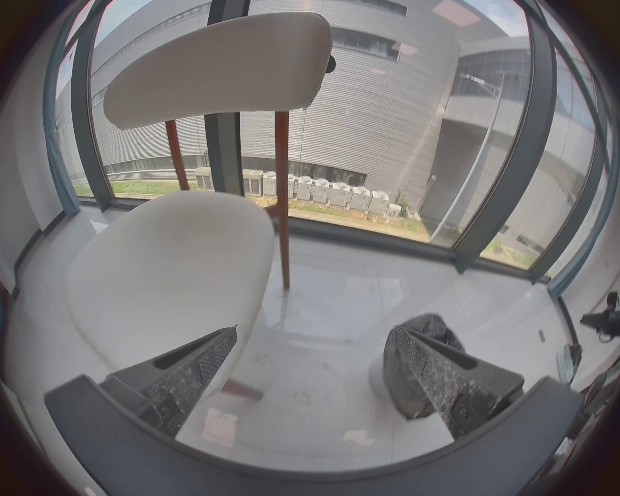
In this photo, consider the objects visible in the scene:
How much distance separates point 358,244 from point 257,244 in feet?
2.506

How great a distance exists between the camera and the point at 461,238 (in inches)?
34.65

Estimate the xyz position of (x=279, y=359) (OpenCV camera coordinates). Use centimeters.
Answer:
(-10.0, 36.6, 48.9)

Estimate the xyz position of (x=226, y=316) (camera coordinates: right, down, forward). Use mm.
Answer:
(-95, 77, 171)

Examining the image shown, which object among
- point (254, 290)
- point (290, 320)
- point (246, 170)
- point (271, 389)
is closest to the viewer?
point (254, 290)

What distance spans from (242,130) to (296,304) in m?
0.809

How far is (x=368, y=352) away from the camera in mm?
533

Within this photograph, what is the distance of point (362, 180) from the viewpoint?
2.498ft

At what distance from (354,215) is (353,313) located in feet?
1.692

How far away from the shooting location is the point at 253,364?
463 mm

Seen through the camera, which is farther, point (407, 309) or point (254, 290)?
point (407, 309)

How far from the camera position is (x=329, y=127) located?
61.7cm

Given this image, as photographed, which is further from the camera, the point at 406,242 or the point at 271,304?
the point at 406,242

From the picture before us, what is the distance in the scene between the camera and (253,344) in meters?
0.510

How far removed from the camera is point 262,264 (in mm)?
244

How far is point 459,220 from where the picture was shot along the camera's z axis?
820mm

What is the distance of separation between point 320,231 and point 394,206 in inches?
16.61

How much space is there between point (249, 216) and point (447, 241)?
47.76 inches

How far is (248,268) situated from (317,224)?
0.740 meters

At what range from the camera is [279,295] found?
0.661 meters

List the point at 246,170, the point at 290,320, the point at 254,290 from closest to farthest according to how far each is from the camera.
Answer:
the point at 254,290
the point at 290,320
the point at 246,170

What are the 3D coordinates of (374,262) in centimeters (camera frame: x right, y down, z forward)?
(34.5, 7.4, 86.2)
